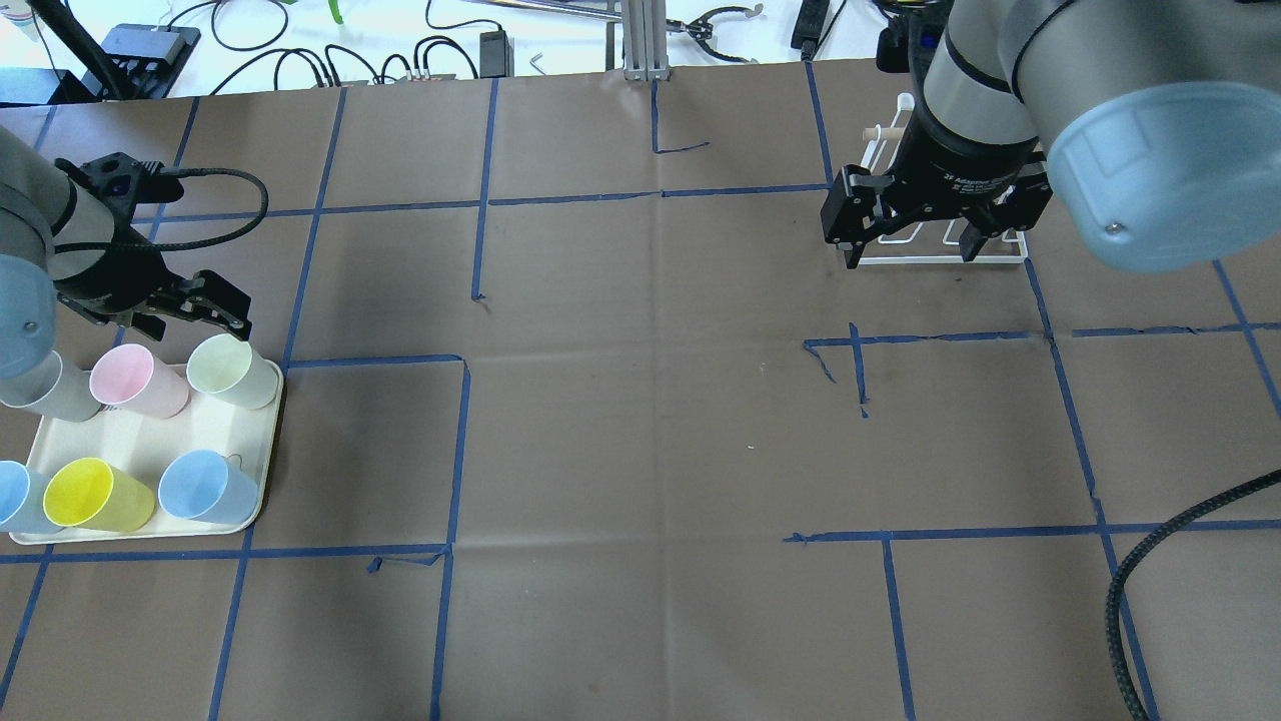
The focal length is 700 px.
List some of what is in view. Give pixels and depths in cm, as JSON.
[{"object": "metal grabber tool", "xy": [701, 28], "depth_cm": 121.1}, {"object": "yellow cup", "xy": [89, 493], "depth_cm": 80.7}, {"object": "pink cup", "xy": [126, 375], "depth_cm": 86.3}, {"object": "black power adapter", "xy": [495, 48], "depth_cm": 121.7}, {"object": "aluminium frame post", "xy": [646, 58], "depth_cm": 103.2}]
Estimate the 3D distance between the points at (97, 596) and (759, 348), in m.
0.823
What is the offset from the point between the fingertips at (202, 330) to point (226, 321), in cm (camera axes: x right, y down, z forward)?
5.4, -0.6, -4.9
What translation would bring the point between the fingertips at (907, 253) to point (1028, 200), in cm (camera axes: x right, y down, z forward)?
5.3, -2.4, -8.3
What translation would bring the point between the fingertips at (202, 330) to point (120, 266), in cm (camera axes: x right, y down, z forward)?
2.6, -4.6, -14.6
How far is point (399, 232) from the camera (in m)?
0.985
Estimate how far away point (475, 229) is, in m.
0.978
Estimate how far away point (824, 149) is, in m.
0.997
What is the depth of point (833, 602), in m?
0.749
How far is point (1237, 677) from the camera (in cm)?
70.2
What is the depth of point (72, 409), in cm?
86.3
